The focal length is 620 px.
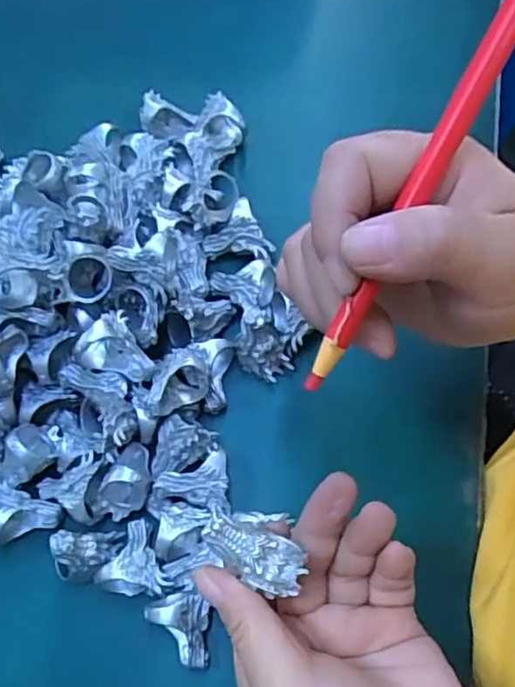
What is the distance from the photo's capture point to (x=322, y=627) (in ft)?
0.728

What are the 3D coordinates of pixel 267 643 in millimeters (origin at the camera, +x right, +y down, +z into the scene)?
(3, 104, 196)

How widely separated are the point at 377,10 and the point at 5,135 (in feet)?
0.857

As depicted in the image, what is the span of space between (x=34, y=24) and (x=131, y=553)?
1.208ft

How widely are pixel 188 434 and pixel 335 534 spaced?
0.340 feet

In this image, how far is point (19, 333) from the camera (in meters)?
0.312

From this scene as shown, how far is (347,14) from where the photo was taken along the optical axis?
1.536 ft

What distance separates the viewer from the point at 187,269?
1.138 feet

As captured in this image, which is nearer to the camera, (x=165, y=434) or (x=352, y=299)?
(x=352, y=299)

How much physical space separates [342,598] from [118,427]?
134mm

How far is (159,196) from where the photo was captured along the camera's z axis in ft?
1.240

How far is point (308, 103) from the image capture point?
44.7 centimetres

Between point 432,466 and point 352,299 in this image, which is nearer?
point 352,299

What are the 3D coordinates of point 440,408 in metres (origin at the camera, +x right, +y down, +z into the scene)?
(0.097, 0.039, 0.328)

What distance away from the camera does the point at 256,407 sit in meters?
0.333

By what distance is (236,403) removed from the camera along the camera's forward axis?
1.094 feet

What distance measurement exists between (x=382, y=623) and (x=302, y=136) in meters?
0.321

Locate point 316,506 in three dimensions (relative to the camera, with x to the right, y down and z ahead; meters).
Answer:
(0.021, 0.061, 0.218)

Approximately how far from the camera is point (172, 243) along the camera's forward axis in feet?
1.128

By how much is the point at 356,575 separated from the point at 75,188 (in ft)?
0.863
